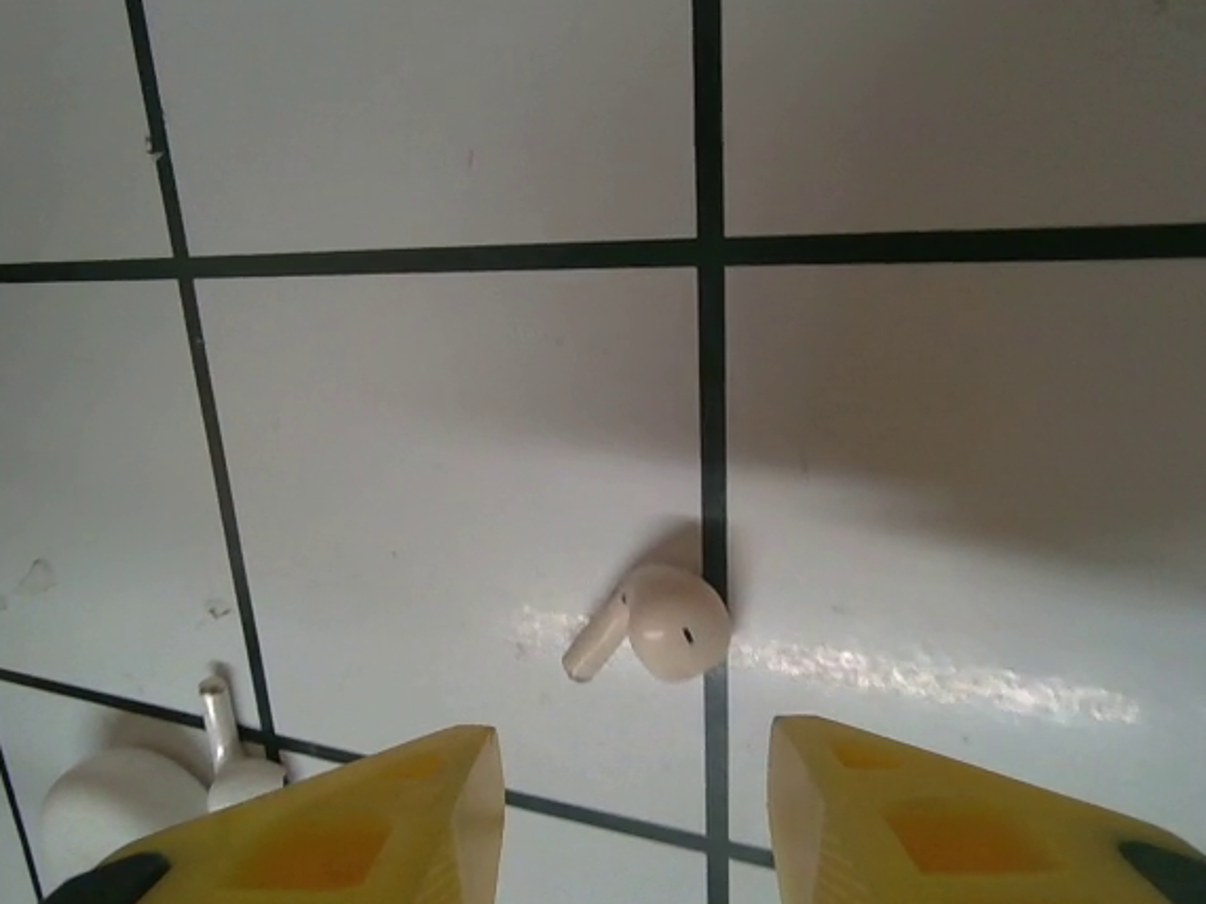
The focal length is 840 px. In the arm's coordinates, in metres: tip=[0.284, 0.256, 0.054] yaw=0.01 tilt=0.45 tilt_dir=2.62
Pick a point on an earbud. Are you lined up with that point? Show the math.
Earbud: pixel (672, 617)
Going straight down, the gripper lands at: (716, 641)
Error right in the picture ≈ -0.006 m
Error up in the picture ≈ 0.004 m
Picture right, in the arm's axes = (cos(yaw), sin(yaw)) = (cos(0.01), sin(0.01)) = (1.000, 0.010)
Picture up, in the arm's axes = (-sin(yaw), cos(yaw)) = (-0.010, 1.000)
Move = error right × picture right + error up × picture up = -0.006 × (1.000, 0.010) + 0.004 × (-0.010, 1.000) = (-0.006, 0.004) m
New position = tip + move = (0.284, 0.256) + (-0.006, 0.004) = (0.278, 0.260) m
Length of the move = √((-0.006)² + 0.004²) = 0.007 m
Lined up (within 0.02 m)? 0.007 < 0.02, so yes
